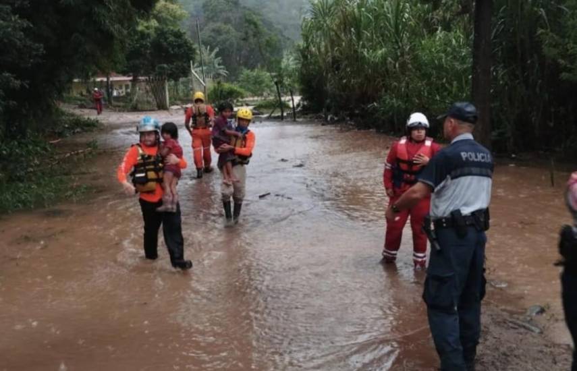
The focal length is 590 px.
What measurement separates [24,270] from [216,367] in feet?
10.4

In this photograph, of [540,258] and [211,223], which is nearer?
[540,258]

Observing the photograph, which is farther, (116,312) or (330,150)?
(330,150)

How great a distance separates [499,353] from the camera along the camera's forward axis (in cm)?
398

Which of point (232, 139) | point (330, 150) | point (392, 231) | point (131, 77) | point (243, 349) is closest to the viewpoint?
point (243, 349)

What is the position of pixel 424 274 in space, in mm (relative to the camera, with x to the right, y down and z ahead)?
(1322, 865, 5703)

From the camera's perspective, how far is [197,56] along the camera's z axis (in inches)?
1638

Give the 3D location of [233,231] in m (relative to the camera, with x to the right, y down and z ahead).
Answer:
(-0.70, 0.59, 7.48)

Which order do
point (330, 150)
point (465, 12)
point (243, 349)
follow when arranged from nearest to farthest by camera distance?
point (243, 349), point (465, 12), point (330, 150)

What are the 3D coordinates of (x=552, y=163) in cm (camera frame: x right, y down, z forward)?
(456, -38, 1012)

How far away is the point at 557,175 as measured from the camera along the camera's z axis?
1015cm

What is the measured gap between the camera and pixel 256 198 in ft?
30.8

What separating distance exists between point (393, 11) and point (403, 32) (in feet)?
2.90

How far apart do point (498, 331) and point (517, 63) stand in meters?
8.36

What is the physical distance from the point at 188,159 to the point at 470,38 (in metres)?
7.10

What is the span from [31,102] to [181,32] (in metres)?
23.6

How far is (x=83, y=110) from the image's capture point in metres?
33.3

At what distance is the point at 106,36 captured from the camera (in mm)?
11211

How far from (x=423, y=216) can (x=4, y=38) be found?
6.41 m

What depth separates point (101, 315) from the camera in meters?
4.88

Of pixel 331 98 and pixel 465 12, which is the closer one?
pixel 465 12

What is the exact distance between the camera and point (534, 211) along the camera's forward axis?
794 cm

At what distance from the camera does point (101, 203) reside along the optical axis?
9125 mm
